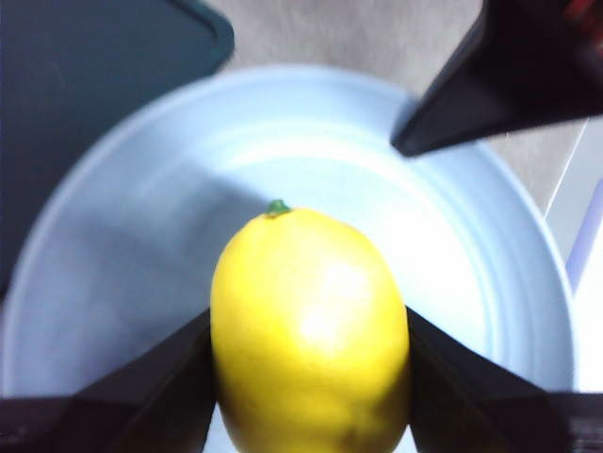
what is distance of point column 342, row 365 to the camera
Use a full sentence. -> From the look of it, point column 342, row 365 is 3.7 inches from the camera.
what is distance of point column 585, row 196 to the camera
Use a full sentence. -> From the look of it, point column 585, row 196 is 12.2 inches from the camera.
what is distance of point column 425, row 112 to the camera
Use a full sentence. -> From the look of it, point column 425, row 112 is 7.3 inches from the camera.
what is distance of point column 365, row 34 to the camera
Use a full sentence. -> From the look of it, point column 365, row 34 is 13.1 inches from the camera.
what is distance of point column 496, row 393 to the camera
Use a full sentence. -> From the look of it, point column 496, row 393 is 3.1 inches from the camera.
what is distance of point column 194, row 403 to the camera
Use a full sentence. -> From the look of it, point column 194, row 403 is 4.2 inches from the camera.
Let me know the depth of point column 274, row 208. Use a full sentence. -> From where the picture was taken, point column 274, row 208 is about 4.3 inches away.
